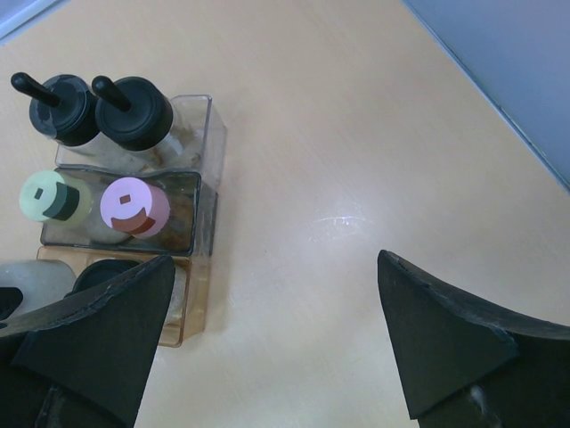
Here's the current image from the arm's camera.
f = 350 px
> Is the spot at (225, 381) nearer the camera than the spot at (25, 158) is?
Yep
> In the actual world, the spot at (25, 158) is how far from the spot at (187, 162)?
23.8 cm
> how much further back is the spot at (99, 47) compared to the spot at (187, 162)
The spot at (99, 47) is farther by 9.0 cm.
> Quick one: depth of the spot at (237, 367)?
Close to 35.8 cm.
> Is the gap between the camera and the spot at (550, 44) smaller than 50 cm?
Yep
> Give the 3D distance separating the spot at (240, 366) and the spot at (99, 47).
approx 43.2 cm
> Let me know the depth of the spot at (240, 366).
I'd say 35.8 cm.
